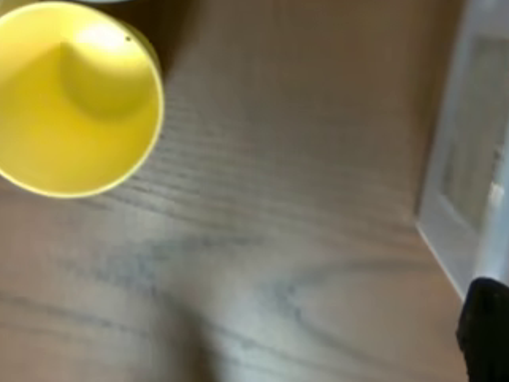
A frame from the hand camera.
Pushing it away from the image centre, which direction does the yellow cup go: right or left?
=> left
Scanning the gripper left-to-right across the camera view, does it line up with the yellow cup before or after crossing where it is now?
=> before
